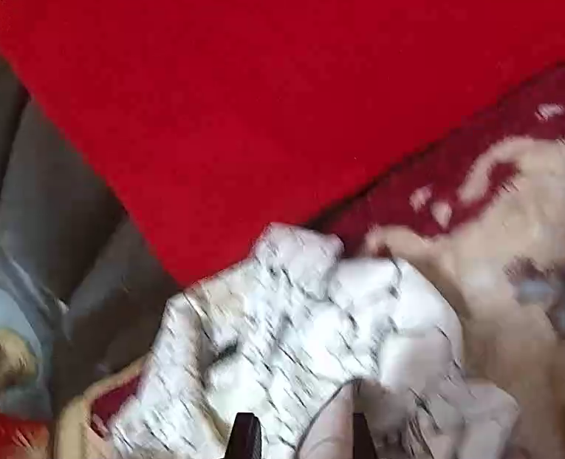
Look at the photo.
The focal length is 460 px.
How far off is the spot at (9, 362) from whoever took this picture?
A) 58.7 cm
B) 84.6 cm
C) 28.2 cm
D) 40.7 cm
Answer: B) 84.6 cm
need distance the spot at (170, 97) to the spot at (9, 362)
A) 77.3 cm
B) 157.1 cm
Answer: A) 77.3 cm
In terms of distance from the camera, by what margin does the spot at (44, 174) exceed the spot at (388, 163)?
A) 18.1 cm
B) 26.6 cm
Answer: B) 26.6 cm
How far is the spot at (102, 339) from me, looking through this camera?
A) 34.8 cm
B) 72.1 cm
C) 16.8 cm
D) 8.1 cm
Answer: B) 72.1 cm
